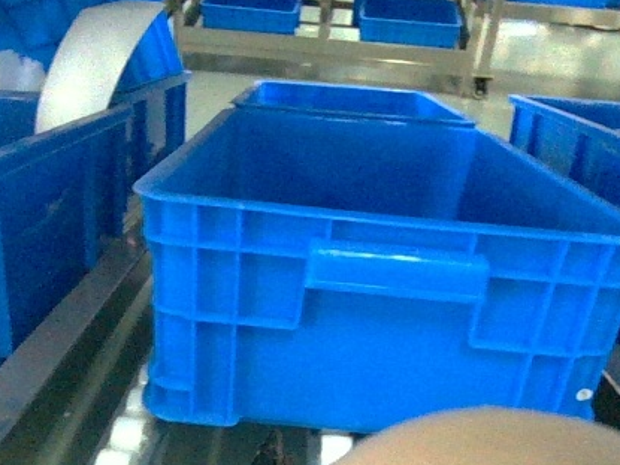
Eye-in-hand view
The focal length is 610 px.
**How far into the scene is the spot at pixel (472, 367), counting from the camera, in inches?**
15.1 inches

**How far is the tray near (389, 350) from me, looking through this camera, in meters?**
0.380 meters

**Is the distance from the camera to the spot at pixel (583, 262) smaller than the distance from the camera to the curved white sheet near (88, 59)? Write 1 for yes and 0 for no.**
1

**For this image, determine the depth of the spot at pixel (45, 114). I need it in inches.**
26.7 inches

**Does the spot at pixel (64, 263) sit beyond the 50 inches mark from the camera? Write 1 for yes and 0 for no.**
0

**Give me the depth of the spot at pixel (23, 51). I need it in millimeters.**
745 millimeters

